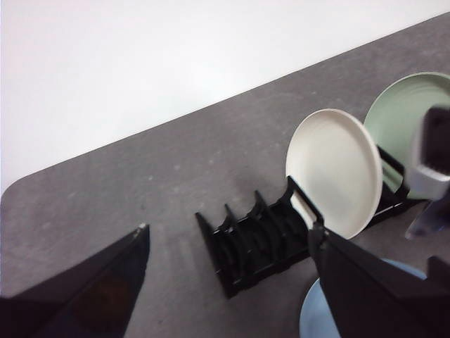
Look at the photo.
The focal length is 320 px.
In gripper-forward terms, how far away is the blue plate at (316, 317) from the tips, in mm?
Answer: 225 mm
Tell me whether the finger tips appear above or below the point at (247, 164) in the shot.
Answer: below
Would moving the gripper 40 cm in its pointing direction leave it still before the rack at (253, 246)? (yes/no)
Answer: no
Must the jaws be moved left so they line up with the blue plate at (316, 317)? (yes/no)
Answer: no
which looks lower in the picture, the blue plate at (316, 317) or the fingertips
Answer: the blue plate at (316, 317)
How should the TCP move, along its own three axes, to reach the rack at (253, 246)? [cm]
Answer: 3.8 cm to the right, 23.4 cm down and 33.6 cm forward
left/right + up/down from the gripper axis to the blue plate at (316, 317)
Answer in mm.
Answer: 118 mm to the right and 272 mm down
